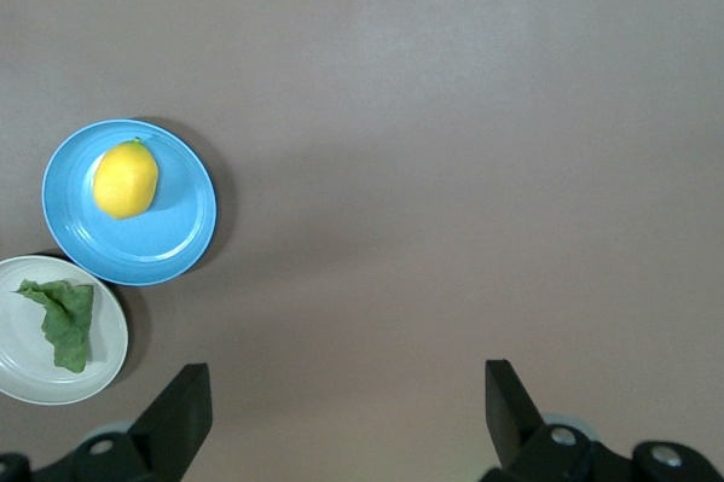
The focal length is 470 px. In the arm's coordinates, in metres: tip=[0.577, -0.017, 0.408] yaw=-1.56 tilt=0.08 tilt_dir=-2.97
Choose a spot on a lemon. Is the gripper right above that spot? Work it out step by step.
Lemon: at (126, 176)
Where the gripper would land: (362, 180)
Gap right in the picture ≈ -0.251 m
Gap up in the picture ≈ 0.018 m
Picture right, in the arm's axes = (cos(yaw), sin(yaw)) = (cos(-1.56), sin(-1.56)) = (0.011, -1.000)
Picture up, in the arm's axes = (-sin(yaw), cos(yaw)) = (1.000, 0.011)
Move = gap right · picture right + gap up · picture up = -0.251 · (0.011, -1.000) + 0.018 · (1.000, 0.011) = (0.015, 0.251) m
New position = tip + move = (0.577, -0.017) + (0.015, 0.251) = (0.592, 0.234) m
Distance to move = √(0.015² + 0.251²) = 0.251 m
Lined up (within 0.02 m)? 0.251 ≥ 0.02, so no
